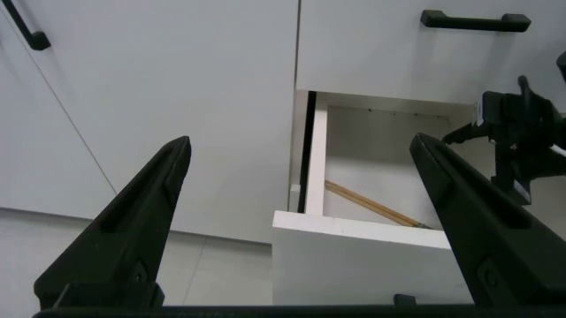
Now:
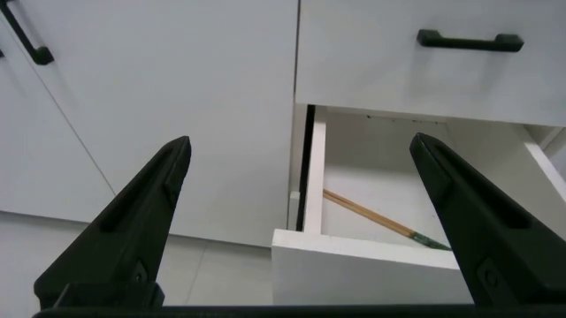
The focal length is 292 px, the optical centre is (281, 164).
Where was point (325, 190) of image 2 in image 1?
[326, 181]
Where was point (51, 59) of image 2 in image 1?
[48, 45]
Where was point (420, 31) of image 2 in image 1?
[424, 11]
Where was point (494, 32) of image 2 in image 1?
[500, 12]
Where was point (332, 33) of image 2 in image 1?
[333, 14]
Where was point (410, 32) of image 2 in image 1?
[414, 13]
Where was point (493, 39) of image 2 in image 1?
[499, 18]
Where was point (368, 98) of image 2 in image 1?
[370, 84]
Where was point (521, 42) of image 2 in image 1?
[528, 22]
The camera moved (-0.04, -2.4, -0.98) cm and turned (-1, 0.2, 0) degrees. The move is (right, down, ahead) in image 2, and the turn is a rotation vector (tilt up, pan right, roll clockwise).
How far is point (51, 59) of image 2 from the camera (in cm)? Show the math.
Match in image 1: (48, 45)
Lens distortion: small
Without the rotation = (48, 45) rotated by (1, -0.2, 0) degrees = (45, 39)
Shift in y = 39 - 59 = -20 px
Pixels from centre = 39 - 164 = -125 px
Depth = (focal length * move down - pixels from centre * move ahead) / shift = (292 * (-2.4) - (-125) * (-0.98)) / (-20) = (-700.8 - 122.5) / (-20) = -823.3 / (-20) = 41.2 cm
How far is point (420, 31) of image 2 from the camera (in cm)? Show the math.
Match in image 1: (424, 11)
Lens distortion: small
Without the rotation = (424, 11) rotated by (1, -0.2, 0) degrees = (424, 5)
Shift in y = 5 - 31 = -26 px
Pixels from centre = 5 - 164 = -159 px
Depth = (focal length * move down - pixels from centre * move ahead) / shift = (292 * (-2.4) - (-159) * (-0.98)) / (-26) = (-700.8 - 155.82) / (-26) = -856.62 / (-26) = 32.9 cm
